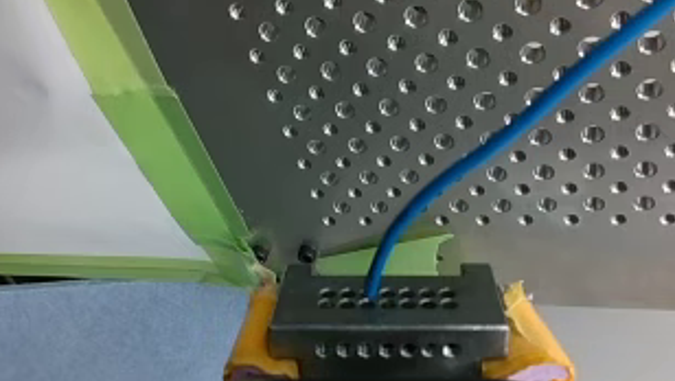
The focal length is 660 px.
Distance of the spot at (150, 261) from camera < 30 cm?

No

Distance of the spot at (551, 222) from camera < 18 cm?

No

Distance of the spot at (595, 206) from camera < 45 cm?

Yes

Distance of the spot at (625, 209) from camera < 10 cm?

No

